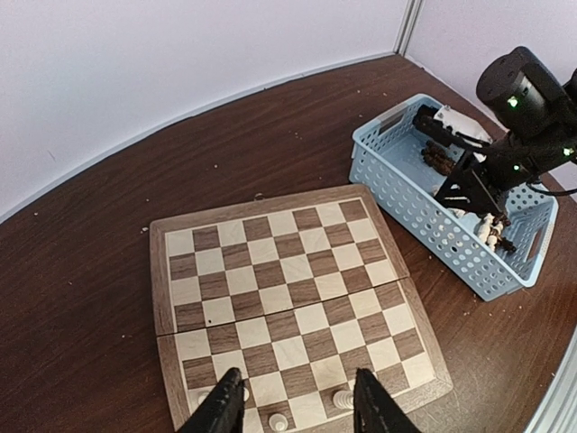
Prompt: what sideways move puts the gripper in line with the thick checkered wooden chessboard at column 289, row 290?
Response: Left: 11 millimeters

Prompt: How should I move — left/right, up/down — so the gripper aims at the blue basket at column 389, row 166?
Response: Right: 107 millimeters, up: 8 millimeters

Prompt: distance camera the blue basket at column 389, row 166
Response: 347 millimeters

Prompt: Is the thick checkered wooden chessboard at column 289, row 290 beyond where the jaws end up after a 90 millimeters advance along their pointing direction?
Response: Yes

